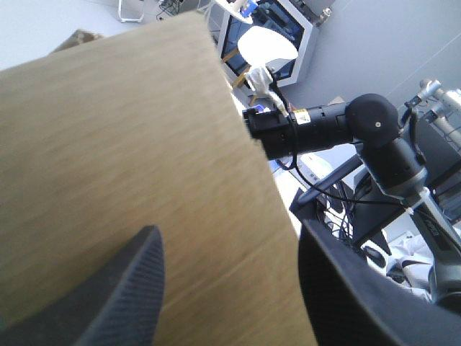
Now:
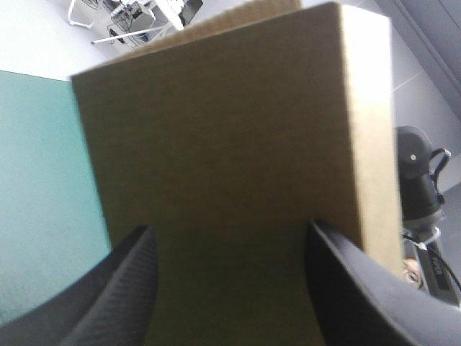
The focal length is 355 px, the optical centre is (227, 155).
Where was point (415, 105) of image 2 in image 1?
out of view
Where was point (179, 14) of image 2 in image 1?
out of view
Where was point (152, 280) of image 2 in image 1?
on the gripper
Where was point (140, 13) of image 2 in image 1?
out of view
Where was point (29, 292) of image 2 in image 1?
hidden
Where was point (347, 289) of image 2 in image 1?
on the gripper
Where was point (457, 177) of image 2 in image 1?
out of view
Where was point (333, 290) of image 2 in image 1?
on the gripper
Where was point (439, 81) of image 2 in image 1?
out of view
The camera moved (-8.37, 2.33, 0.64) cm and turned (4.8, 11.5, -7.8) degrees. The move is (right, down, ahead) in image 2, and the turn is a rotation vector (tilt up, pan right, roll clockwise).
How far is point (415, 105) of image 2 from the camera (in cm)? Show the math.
Same point in image 1: out of view, so can't triangulate
Depth ≈ 389.9 cm
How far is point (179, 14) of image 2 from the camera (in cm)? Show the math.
Same point in image 1: out of view, so can't triangulate
Depth ≈ 336.8 cm
